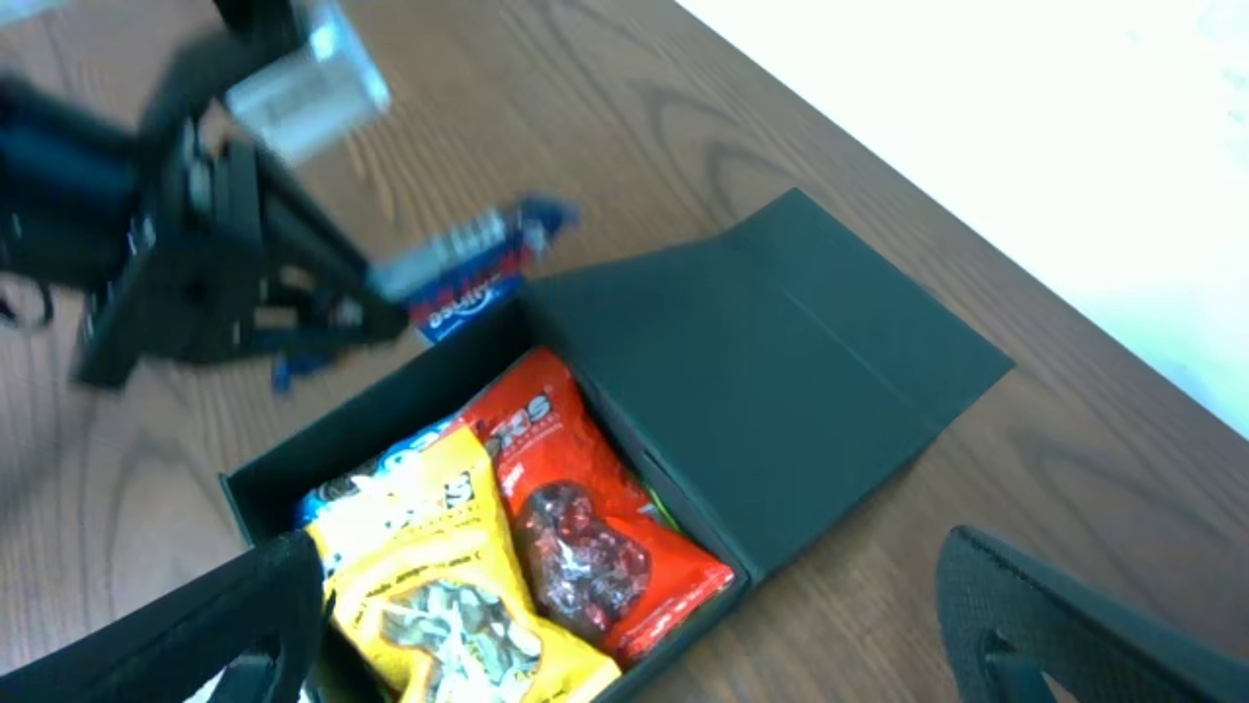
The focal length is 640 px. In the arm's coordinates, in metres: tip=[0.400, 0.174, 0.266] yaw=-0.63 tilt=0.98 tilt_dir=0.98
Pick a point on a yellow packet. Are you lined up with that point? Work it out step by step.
Yellow packet: at (436, 616)
Going straight down, the gripper lands at: (643, 682)
Offset right in the image ≈ -0.096 m
Offset up in the image ≈ 0.028 m
Image right, in the arm's axes = (cos(yaw), sin(yaw)) = (cos(-0.63), sin(-0.63)) = (0.808, -0.589)
Image up, in the arm's axes = (-sin(yaw), cos(yaw)) = (0.589, 0.808)
Move = offset right * image right + offset up * image up = -0.096 * (0.808, -0.589) + 0.028 * (0.589, 0.808) = (-0.061, 0.079) m
New position = tip + move = (0.400, 0.174) + (-0.061, 0.079) = (0.339, 0.253) m
Distance to move = sqrt((-0.061)^2 + 0.079^2) = 0.100 m
Lined up (within 0.02 m)? 0.100 >= 0.02, so no
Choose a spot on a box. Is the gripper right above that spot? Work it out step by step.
Box: at (773, 364)
Going straight down, the gripper lands at: (643, 682)
Offset right in the image ≈ 0.081 m
Offset up in the image ≈ 0.177 m
Image right, in the arm's axes = (cos(yaw), sin(yaw)) = (cos(-0.63), sin(-0.63)) = (0.808, -0.589)
Image up, in the arm's axes = (-sin(yaw), cos(yaw)) = (0.589, 0.808)
Move = offset right * image right + offset up * image up = 0.081 * (0.808, -0.589) + 0.177 * (0.589, 0.808) = (0.170, 0.095) m
New position = tip + move = (0.400, 0.174) + (0.170, 0.095) = (0.570, 0.269) m
Distance to move = sqrt(0.170^2 + 0.095^2) = 0.195 m
Lined up (within 0.02 m)? 0.195 >= 0.02, so no
